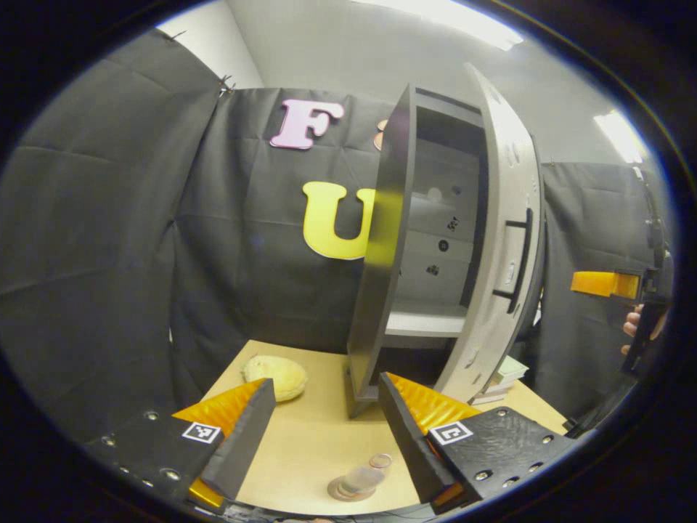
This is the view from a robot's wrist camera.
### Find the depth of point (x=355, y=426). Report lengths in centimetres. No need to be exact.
Point (x=355, y=426) sits about 50 cm away.

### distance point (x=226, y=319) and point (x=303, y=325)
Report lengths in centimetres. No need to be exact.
I get 34 cm.

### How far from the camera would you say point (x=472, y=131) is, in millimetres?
Depth: 488 mm.

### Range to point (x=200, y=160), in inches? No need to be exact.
The depth is 30 in.

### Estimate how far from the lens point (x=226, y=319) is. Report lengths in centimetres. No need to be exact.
It's 87 cm away.

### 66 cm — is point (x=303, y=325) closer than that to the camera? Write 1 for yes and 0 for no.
0

